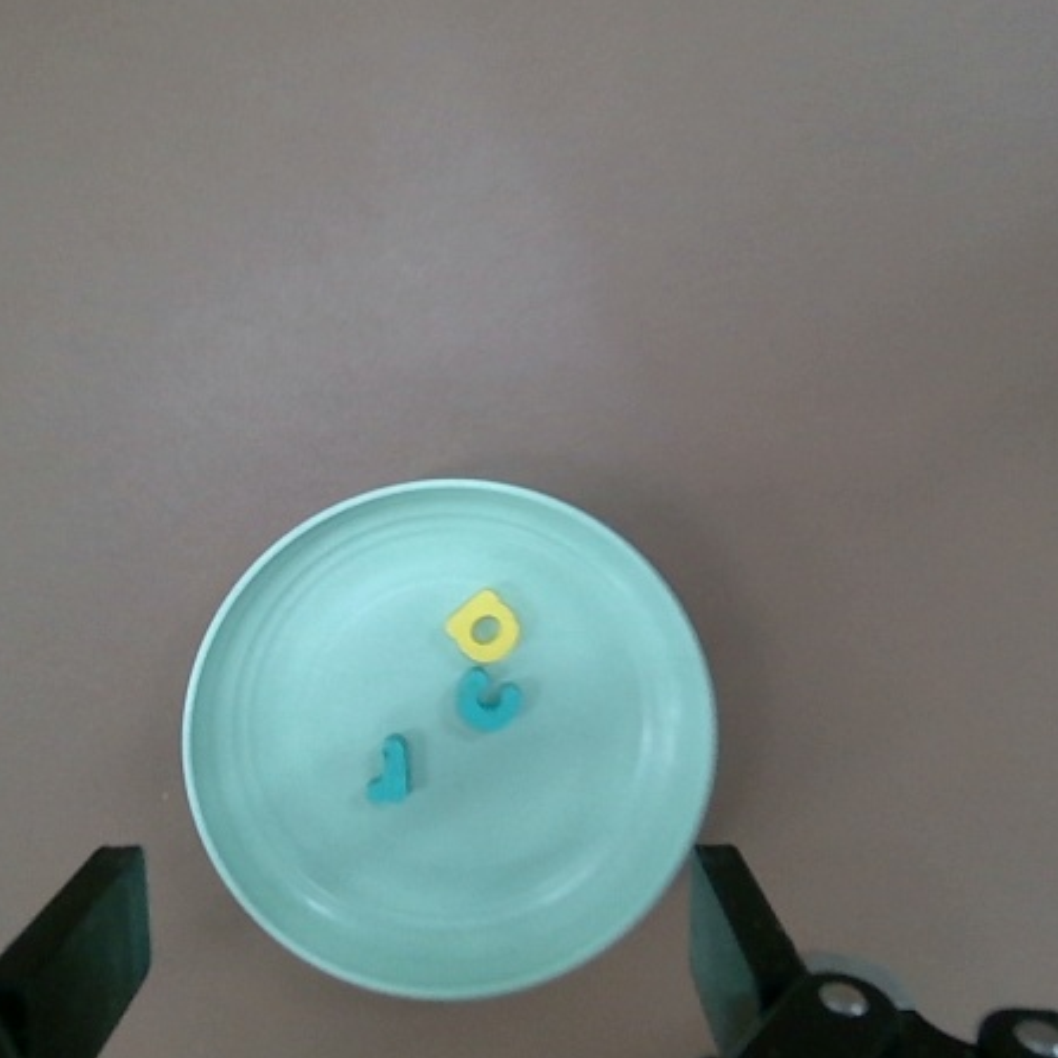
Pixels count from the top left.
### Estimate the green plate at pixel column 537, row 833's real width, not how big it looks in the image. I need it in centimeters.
Just about 19.7 centimeters.

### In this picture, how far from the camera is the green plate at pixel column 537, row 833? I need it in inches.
14.4 inches from the camera.

